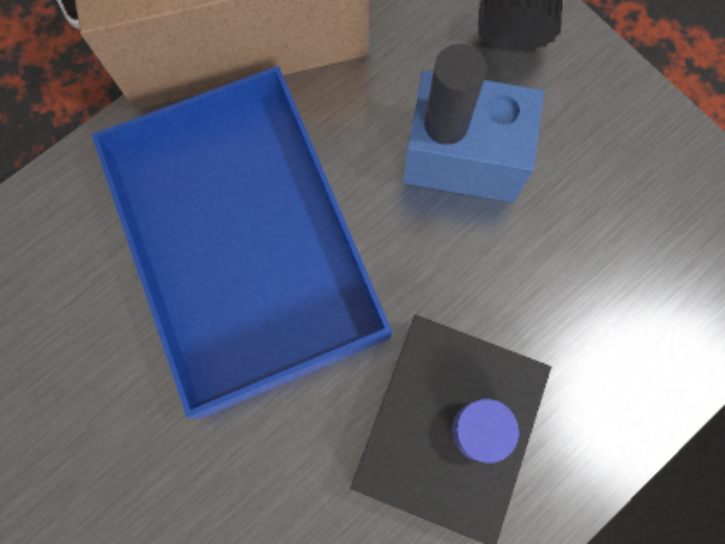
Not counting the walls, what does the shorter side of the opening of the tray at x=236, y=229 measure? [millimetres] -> 105
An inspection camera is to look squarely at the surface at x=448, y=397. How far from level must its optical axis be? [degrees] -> 90
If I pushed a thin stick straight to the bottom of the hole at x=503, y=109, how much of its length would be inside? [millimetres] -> 4
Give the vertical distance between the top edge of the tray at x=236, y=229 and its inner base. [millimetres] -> 25
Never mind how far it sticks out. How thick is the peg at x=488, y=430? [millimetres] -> 28
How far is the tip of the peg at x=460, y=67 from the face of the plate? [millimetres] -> 59
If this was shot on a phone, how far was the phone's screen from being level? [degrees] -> 13
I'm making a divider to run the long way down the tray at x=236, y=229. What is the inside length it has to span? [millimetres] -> 158
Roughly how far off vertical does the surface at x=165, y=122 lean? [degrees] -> 1
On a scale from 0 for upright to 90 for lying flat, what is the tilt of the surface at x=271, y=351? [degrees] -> 90
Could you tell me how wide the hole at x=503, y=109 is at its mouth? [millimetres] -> 17
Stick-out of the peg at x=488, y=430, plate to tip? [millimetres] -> 22
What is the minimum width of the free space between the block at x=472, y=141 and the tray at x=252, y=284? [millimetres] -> 42
